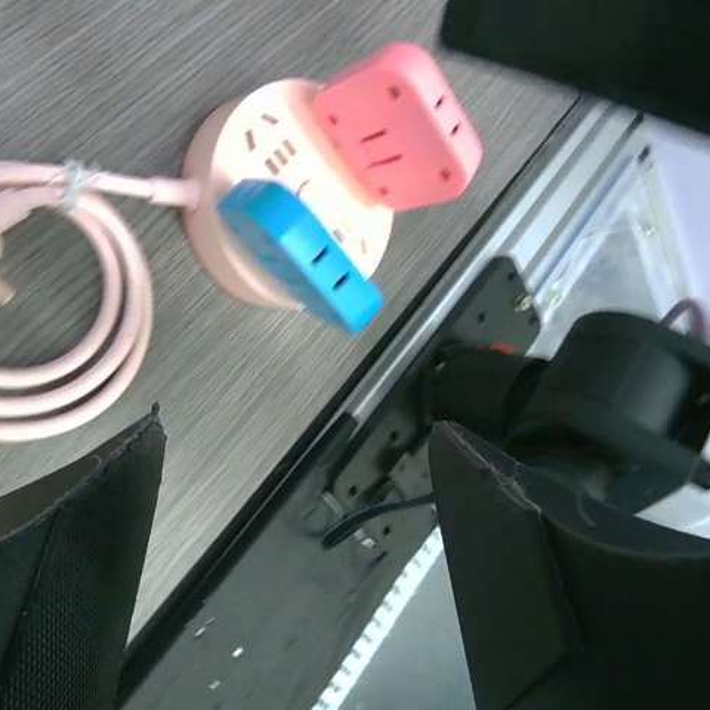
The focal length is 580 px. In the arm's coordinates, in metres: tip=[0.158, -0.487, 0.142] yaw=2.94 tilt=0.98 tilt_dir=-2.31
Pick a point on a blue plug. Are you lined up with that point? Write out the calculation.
Blue plug: at (271, 221)
Spot straight below the gripper: (132, 383)
Error right in the picture: about 0.021 m
Error up in the picture: about 0.059 m
Picture right, in the arm's axes = (cos(yaw), sin(yaw)) = (cos(2.94), sin(2.94)) = (-0.980, 0.200)
Picture up, in the arm's axes = (-sin(yaw), cos(yaw)) = (-0.200, -0.980)
Move = error right * picture right + error up * picture up = 0.021 * (-0.980, 0.200) + 0.059 * (-0.200, -0.980) = (-0.032, -0.054) m
Goal = tip + move = (0.158, -0.487) + (-0.032, -0.054) = (0.126, -0.541) m
Length of the move = sqrt((-0.032)^2 + (-0.054)^2) = 0.063 m
Lined up (within 0.02 m)? 0.063 >= 0.02, so no
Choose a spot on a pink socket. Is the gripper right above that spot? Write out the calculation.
Pink socket: at (392, 117)
Spot straight below the gripper: (132, 383)
Error right in the picture: about 0.083 m
Error up in the picture: about 0.106 m
Picture right, in the arm's axes = (cos(yaw), sin(yaw)) = (cos(2.94), sin(2.94)) = (-0.980, 0.200)
Picture up, in the arm's axes = (-sin(yaw), cos(yaw)) = (-0.200, -0.980)
Move = error right * picture right + error up * picture up = 0.083 * (-0.980, 0.200) + 0.106 * (-0.200, -0.980) = (-0.103, -0.087) m
Goal = tip + move = (0.158, -0.487) + (-0.103, -0.087) = (0.055, -0.574) m
Length of the move = sqrt((-0.103)^2 + (-0.087)^2) = 0.135 m
Lined up (within 0.02 m)? 0.135 >= 0.02, so no
